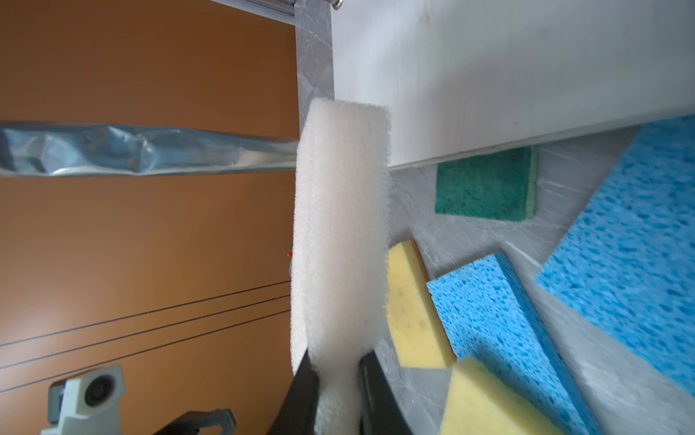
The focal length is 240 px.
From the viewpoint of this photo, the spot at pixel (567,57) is 0.102 m away.
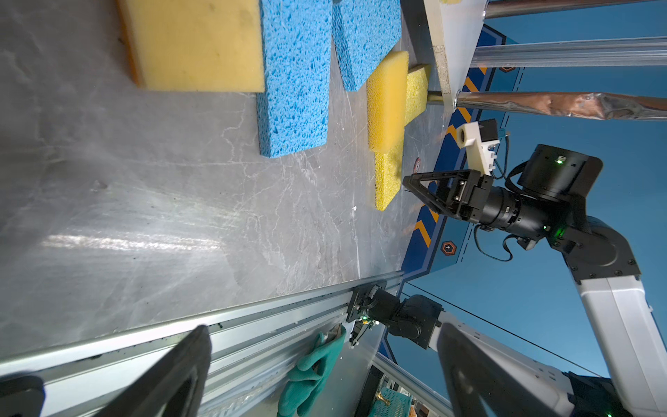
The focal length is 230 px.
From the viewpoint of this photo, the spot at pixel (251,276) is 0.228 m away.
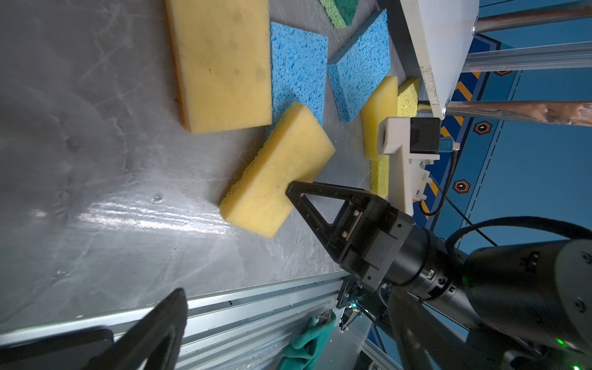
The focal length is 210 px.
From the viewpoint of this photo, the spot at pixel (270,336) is 0.310 m away.
